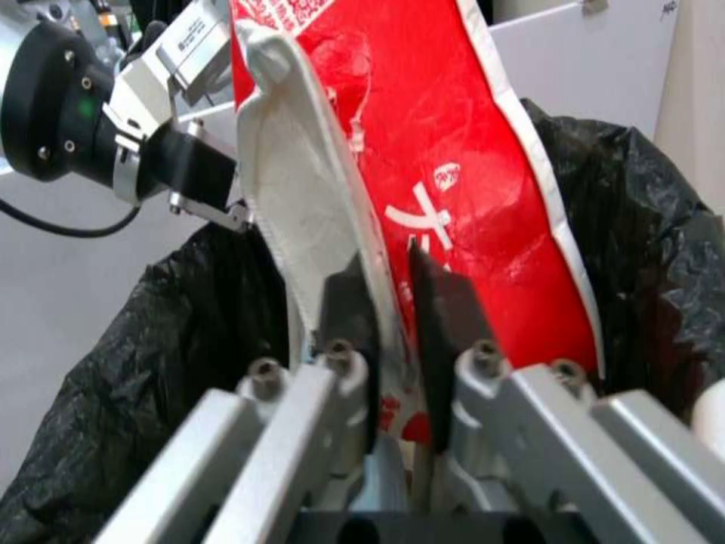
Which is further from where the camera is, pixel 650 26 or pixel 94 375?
pixel 650 26

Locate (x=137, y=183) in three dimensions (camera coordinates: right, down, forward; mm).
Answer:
(-144, -43, 236)

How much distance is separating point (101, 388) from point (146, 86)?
0.458 ft

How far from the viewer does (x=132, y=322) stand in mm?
224

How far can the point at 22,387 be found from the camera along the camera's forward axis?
537mm

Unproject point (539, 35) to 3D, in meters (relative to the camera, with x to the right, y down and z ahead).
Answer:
(0.277, -0.276, 0.569)

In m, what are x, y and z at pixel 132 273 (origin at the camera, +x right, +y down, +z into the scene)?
(-0.332, 0.001, 0.530)

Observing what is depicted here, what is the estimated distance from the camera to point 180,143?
0.23m

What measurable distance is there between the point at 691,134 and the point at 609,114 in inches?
5.77

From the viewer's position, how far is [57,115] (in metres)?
0.22

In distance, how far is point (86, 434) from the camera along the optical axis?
0.604 ft

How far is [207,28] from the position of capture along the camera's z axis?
0.25 m

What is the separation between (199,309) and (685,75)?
2.694ft

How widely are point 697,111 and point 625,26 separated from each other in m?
0.17

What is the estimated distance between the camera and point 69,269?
50.6 cm

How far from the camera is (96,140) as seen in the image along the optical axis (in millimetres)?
223

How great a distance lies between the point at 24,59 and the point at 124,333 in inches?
4.93

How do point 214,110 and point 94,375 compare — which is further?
point 214,110

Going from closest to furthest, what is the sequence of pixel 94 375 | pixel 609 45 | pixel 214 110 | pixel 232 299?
pixel 94 375 → pixel 232 299 → pixel 214 110 → pixel 609 45

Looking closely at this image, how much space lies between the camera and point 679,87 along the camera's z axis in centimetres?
64.7

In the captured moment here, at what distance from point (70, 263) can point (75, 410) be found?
1.348 feet

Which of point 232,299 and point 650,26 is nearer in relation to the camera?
point 232,299

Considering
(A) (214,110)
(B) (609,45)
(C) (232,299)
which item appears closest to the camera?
(C) (232,299)
